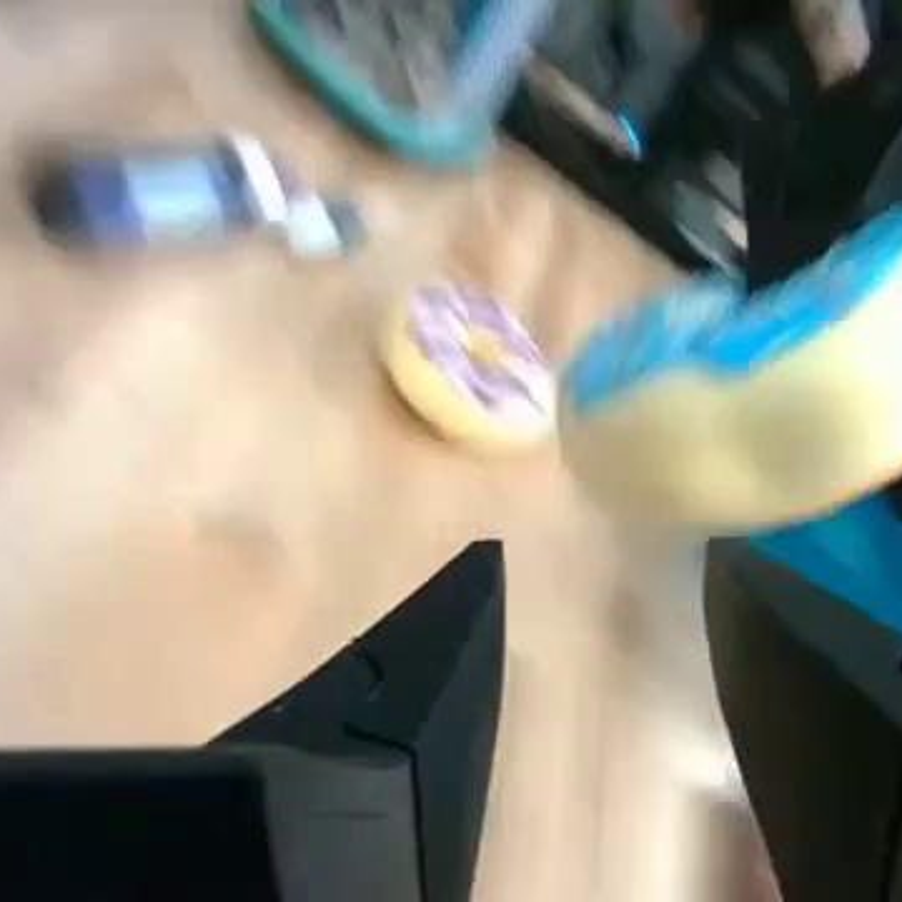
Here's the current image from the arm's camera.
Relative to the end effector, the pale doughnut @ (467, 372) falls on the left.
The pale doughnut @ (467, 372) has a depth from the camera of 35.6 cm.
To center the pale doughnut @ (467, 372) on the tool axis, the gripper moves 4.5 cm left and 4.0 cm down.
